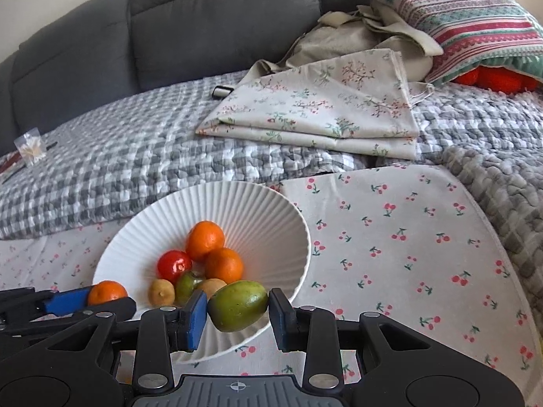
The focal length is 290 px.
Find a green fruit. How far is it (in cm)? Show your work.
Location: (239, 303)
Edge pixels: (211, 319), (266, 291)
Size in pixels = √((266 - 211)² + (319 - 291)²) = 62 px
True size ≈ 2.9 cm
Depth = focal length × true size / size in pixels = 290 × 2.9 / 62 = 13.6 cm
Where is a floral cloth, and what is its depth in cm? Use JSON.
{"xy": [404, 245], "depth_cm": 24.2}
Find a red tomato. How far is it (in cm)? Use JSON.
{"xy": [174, 263], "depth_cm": 27.1}
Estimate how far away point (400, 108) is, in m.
0.331
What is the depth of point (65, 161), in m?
0.476
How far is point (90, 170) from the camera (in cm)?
43.0
